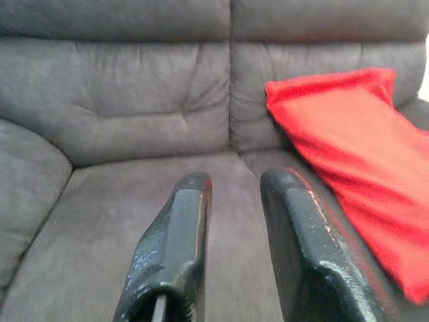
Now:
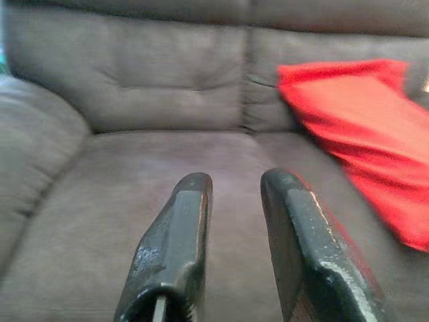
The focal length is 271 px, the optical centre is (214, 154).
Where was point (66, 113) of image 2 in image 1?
[43, 153]
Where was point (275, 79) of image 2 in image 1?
[262, 97]
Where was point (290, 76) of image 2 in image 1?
[278, 93]
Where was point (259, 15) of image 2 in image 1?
[242, 30]
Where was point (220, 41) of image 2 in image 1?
[202, 61]
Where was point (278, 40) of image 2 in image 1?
[263, 55]
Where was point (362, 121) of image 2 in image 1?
[354, 147]
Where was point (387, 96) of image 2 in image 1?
[379, 110]
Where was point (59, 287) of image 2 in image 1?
out of view
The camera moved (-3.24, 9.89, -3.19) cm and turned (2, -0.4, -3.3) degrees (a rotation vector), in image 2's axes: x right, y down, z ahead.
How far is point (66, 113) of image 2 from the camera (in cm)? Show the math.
Same point in image 1: (43, 153)
Lens distortion: small
Corrected for the turn = (43, 153) rotated by (-2, 0.4, 3.3) degrees = (46, 153)
Parallax in y = 153 − 113 = 40 px
Pixels from centre = 153 − 154 = -1 px
Depth = (focal length × move down − pixels from centre × move ahead) ÷ parallax = (271 × 9.89 − (-1) × (-3.19)) ÷ 40 = (2680.19 − 3.19) ÷ 40 = 2677 ÷ 40 = 66.9 cm
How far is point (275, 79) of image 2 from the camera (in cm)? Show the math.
Same point in image 1: (262, 97)
Lens distortion: small
Corrected for the turn = (262, 97) rotated by (-2, 0.4, 3.3) degrees = (267, 110)
Parallax in y = 110 − 79 = 31 px
Pixels from centre = 110 − 154 = -44 px
Depth = (focal length × move down − pixels from centre × move ahead) ÷ parallax = (271 × 9.89 − (-44) × (-3.19)) ÷ 31 = (2680.19 − 140.36) ÷ 31 = 2539.83 ÷ 31 = 81.9 cm
